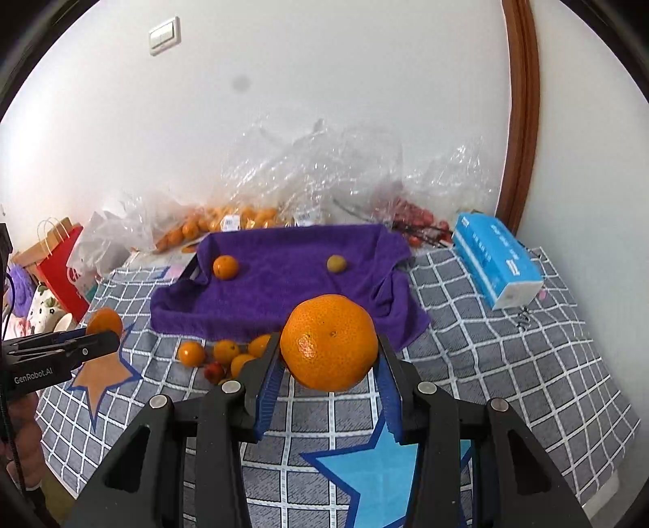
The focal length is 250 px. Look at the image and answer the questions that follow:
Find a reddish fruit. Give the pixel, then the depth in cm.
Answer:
(214, 372), 24.2 cm

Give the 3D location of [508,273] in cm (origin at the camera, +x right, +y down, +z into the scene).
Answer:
(22.8, -0.4, 26.0)

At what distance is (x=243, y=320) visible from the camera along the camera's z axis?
0.276 meters

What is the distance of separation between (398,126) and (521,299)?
40.1 cm

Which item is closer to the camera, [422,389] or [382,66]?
[422,389]

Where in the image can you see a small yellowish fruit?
(336,264)

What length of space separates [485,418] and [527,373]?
242mm

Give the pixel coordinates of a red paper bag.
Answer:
(61,268)

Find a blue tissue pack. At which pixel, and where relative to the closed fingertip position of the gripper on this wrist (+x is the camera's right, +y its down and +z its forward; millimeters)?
[496,260], offset (220, -57, 148)

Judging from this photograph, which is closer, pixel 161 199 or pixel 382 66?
pixel 382 66

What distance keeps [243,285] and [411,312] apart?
24.6 cm

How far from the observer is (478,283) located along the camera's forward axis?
31.6cm

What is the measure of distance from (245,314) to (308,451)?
0.198 metres

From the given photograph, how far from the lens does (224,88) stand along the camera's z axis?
1.255 feet

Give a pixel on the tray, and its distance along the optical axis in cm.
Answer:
(284, 301), 33.9 cm

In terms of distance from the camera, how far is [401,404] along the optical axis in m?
0.070

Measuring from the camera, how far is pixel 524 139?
0.372 m

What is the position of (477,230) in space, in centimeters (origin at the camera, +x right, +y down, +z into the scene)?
(22.0, -6.8, 32.2)

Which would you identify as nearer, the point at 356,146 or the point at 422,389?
the point at 422,389

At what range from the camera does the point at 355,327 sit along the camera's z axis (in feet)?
0.325

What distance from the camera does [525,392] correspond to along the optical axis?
0.629 feet

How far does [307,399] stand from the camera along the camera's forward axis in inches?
9.17
